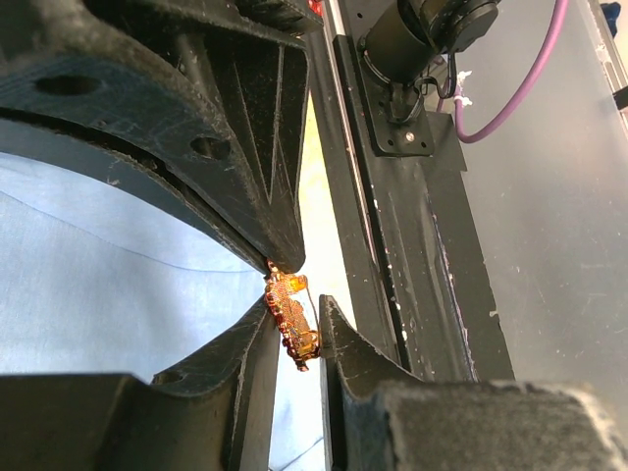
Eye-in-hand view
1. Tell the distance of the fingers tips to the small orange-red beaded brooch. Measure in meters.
0.027 m from the fingertips.
